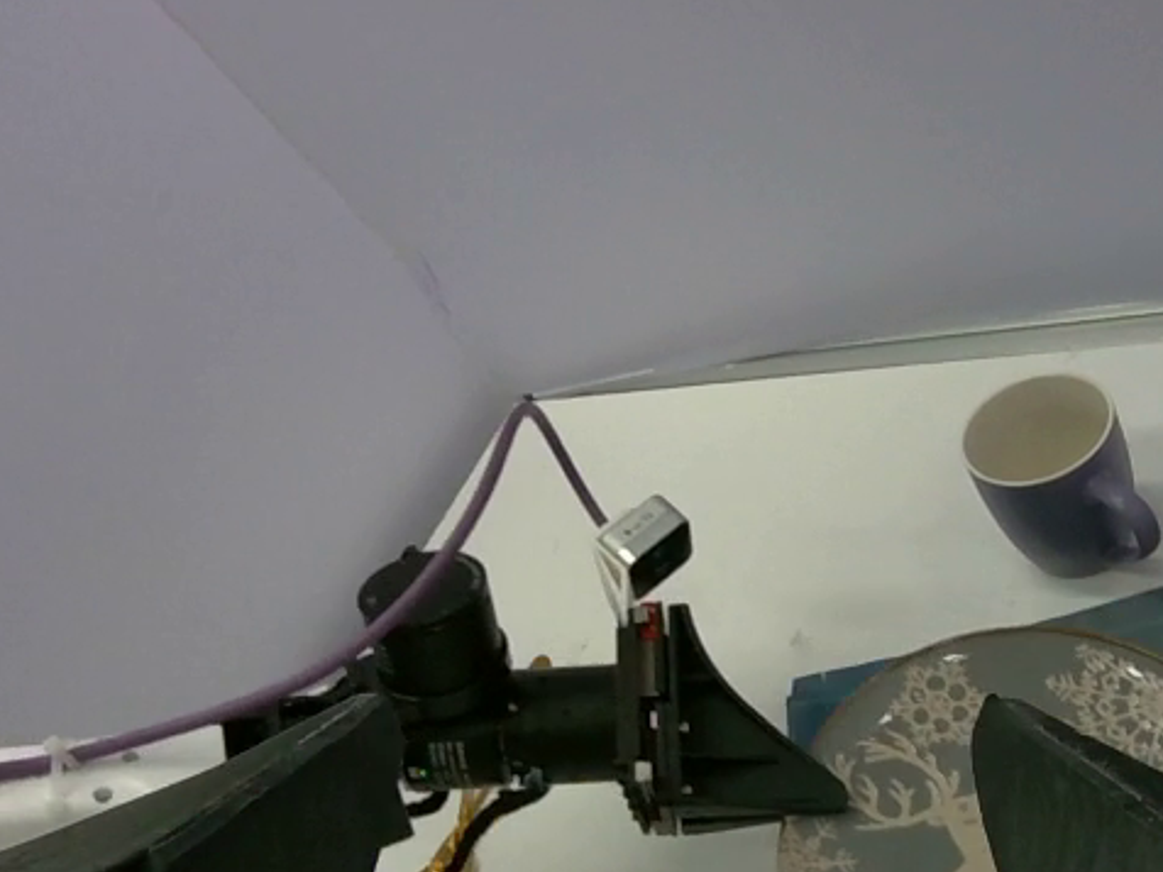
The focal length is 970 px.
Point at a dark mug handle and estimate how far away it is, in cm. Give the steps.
Pixel: (1132, 519)
Opposite edges: (1112, 477), (1139, 558)
Size in pixels = sqrt((1139 - 1112)^2 + (558 - 477)^2) = 85 px
True size ≈ 4.4 cm
Depth = focal length * true size / size in pixels = 970 * 4.4 / 85 = 50.2 cm
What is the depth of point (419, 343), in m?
1.00
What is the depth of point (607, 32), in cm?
65.1
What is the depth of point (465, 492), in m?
1.03
